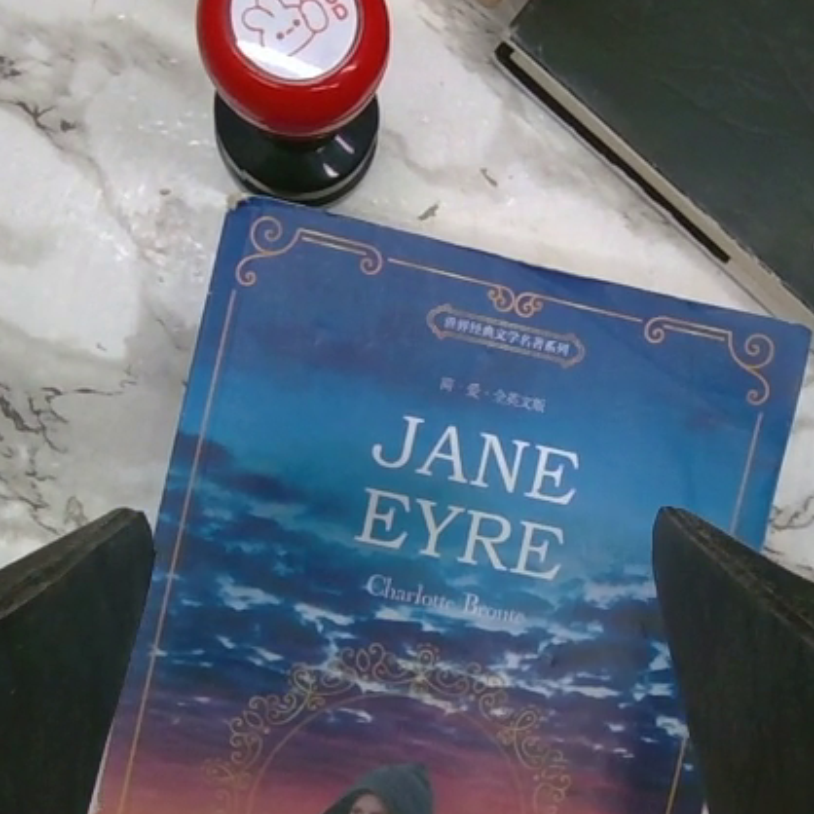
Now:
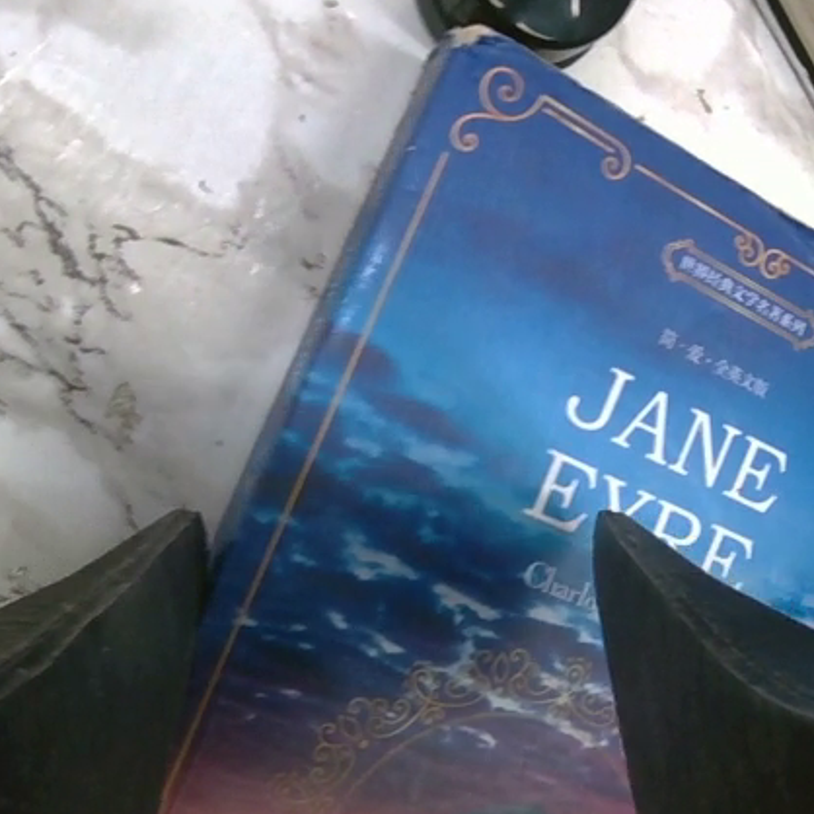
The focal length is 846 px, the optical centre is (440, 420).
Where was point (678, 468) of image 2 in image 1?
[479, 482]
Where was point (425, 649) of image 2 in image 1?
[299, 654]
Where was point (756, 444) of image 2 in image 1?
[546, 451]
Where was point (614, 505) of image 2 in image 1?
[432, 521]
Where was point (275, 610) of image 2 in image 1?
[178, 642]
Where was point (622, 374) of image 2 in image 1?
[413, 419]
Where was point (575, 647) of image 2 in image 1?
[421, 636]
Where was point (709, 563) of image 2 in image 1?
[525, 553]
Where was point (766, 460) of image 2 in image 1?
[558, 461]
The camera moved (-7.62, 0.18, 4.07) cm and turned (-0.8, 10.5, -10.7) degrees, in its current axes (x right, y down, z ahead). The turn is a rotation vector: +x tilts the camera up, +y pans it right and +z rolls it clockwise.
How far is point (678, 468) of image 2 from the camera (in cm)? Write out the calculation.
Same point in image 1: (479, 482)
Lens distortion: small
With the camera's turn undone = (479, 482) rotated by (0.8, -10.5, 10.7) degrees = (313, 462)
Parallax in x = 313 - 678 = -365 px
Pixels from centre = 313 - 440 = -127 px
Depth = (focal length × move right - pixels from centre × move ahead) / parallax = (846 × (-7.62) - (-127) × 4.07) / (-365) = (-6446.52 - (-516.89)) / (-365) = -5929.63 / (-365) = 16.2 cm
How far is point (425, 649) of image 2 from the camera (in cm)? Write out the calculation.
Same point in image 1: (299, 654)
Lens distortion: small
With the camera's turn undone = (299, 654) rotated by (0.8, -10.5, 10.7) degrees = (91, 607)
Parallax in x = 91 - 425 = -334 px
Pixels from centre = 91 - 440 = -349 px
Depth = (focal length × move right - pixels from centre × move ahead) / parallax = (846 × (-7.62) - (-349) × 4.07) / (-334) = (-6446.52 - (-1420.43)) / (-334) = -5026.09 / (-334) = 15.0 cm
